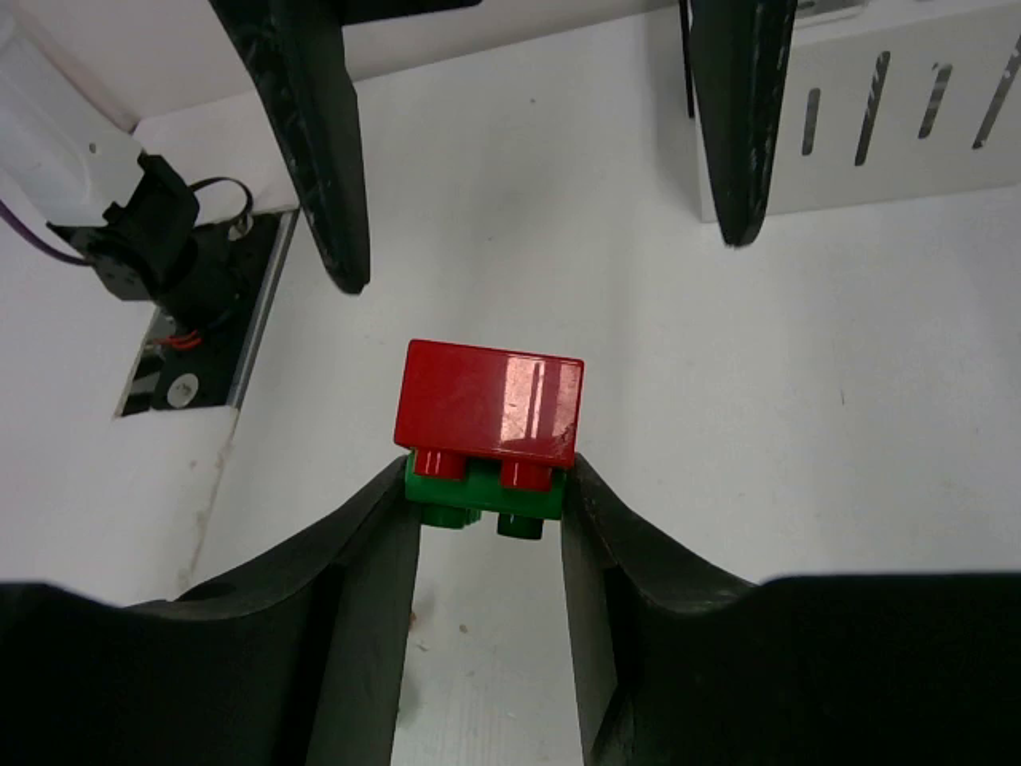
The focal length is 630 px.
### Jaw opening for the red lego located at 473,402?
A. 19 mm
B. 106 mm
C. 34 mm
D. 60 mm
A

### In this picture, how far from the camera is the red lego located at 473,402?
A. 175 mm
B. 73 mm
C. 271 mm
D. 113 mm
D

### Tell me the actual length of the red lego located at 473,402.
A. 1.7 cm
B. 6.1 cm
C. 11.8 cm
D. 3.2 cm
D

